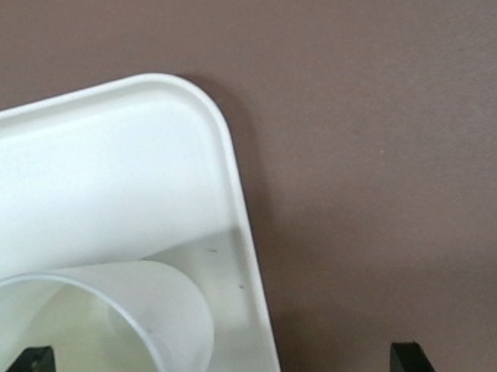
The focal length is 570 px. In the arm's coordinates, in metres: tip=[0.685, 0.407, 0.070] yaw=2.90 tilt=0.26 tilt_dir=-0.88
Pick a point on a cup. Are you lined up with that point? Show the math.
Cup: pixel (154, 350)
Where the gripper would land: (264, 303)
Offset right in the image: about -0.019 m
Offset up in the image: about 0.002 m
Image right, in the arm's axes = (cos(yaw), sin(yaw)) = (cos(2.90), sin(2.90)) = (-0.971, 0.239)
Image up, in the arm's axes = (-sin(yaw), cos(yaw)) = (-0.239, -0.971)
Move = offset right * image right + offset up * image up = -0.019 * (-0.971, 0.239) + 0.002 * (-0.239, -0.971) = (0.018, -0.006) m
New position = tip + move = (0.685, 0.407) + (0.018, -0.006) = (0.703, 0.401) m
Length of the move = sqrt(0.018^2 + (-0.006)^2) = 0.019 m
Lined up (within 0.02 m)? 0.019 < 0.02, so yes
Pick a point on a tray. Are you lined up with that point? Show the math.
Tray: pixel (118, 170)
Where the gripper would land: (264, 303)
Offset right in the image: about -0.064 m
Offset up in the image: about 0.053 m
Image right, in the arm's axes = (cos(yaw), sin(yaw)) = (cos(2.90), sin(2.90)) = (-0.971, 0.239)
Image up, in the arm's axes = (-sin(yaw), cos(yaw)) = (-0.239, -0.971)
Move = offset right * image right + offset up * image up = -0.064 * (-0.971, 0.239) + 0.053 * (-0.239, -0.971) = (0.049, -0.067) m
New position = tip + move = (0.685, 0.407) + (0.049, -0.067) = (0.734, 0.340) m
Length of the move = sqrt(0.049^2 + (-0.067)^2) = 0.083 m
Lined up (within 0.02 m)? 0.083 >= 0.02, so no
